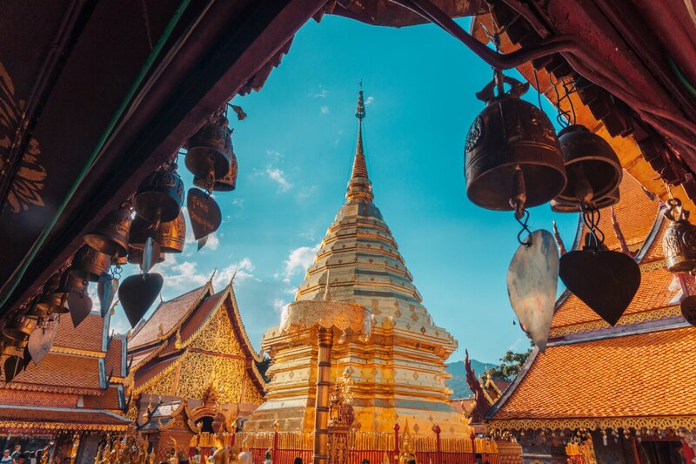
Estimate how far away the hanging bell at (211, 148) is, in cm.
231.6
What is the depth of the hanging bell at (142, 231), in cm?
275.2
